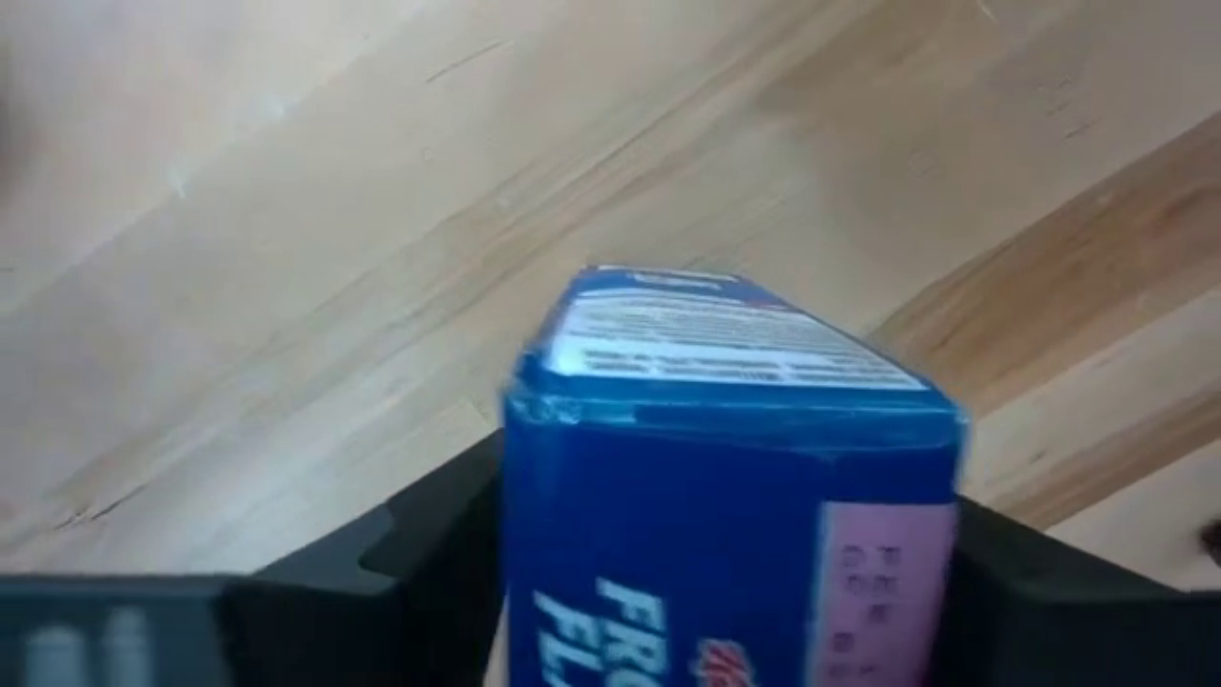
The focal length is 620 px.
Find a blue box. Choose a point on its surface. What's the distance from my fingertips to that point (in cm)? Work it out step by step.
Where the fingertips would meet: at (671, 457), depth ≈ 11.0 cm
Blue box: at (735, 451), depth ≈ 5.7 cm
Ahead = object depth − fingertip depth = 5.7 − 11.0 = -5.3 cm
Right of the fingertips ≈ 0.1 cm
Down from the fingertips ≈ -1.0 cm
Straight-line distance = √(ahead² + right² + down²) = √((-5.3)² + 0.1² + (-1.0)²) = 5.4 cm
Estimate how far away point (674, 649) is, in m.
0.061
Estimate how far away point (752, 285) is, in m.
0.161
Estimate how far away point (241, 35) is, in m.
0.162
